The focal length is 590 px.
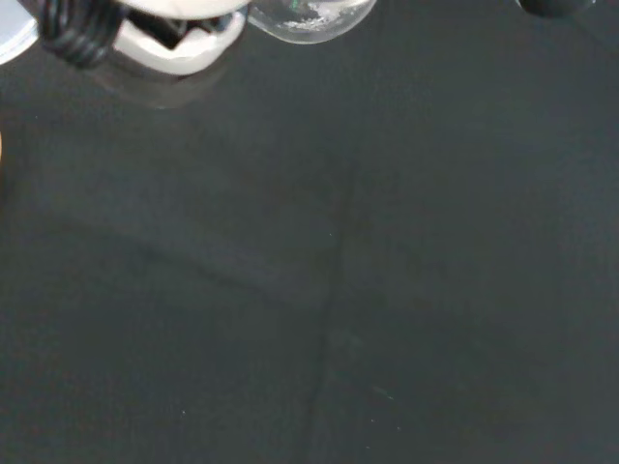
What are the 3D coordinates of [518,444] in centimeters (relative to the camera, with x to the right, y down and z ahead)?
(14.7, 15.1, 42.4)

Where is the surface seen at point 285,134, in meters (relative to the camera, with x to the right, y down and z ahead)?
(-0.018, -0.066, 0.396)

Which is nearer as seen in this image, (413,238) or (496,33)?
(413,238)

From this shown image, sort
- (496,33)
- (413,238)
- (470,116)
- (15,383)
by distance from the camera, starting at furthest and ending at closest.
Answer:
(496,33) > (470,116) > (413,238) > (15,383)

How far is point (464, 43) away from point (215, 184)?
0.287m

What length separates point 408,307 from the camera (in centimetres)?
40.8

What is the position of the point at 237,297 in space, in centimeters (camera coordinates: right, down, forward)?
(-4.4, 3.8, 34.6)

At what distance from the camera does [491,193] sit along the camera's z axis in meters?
0.485

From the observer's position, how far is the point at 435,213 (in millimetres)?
446

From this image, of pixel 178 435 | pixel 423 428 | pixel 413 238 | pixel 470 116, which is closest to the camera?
pixel 178 435

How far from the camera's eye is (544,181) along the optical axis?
0.523 metres

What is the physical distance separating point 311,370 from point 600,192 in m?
0.360

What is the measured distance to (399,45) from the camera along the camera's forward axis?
47.9 cm

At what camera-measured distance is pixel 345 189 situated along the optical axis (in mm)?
409

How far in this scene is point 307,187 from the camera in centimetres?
39.3

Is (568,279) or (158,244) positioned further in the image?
(568,279)

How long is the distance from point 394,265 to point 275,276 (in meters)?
0.094

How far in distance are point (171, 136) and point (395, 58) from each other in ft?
0.679

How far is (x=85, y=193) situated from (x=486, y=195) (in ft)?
1.013

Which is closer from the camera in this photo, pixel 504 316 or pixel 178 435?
pixel 178 435

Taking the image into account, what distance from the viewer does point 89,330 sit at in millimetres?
301

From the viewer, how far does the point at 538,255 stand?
1.614 ft

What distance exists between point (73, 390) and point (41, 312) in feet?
0.134
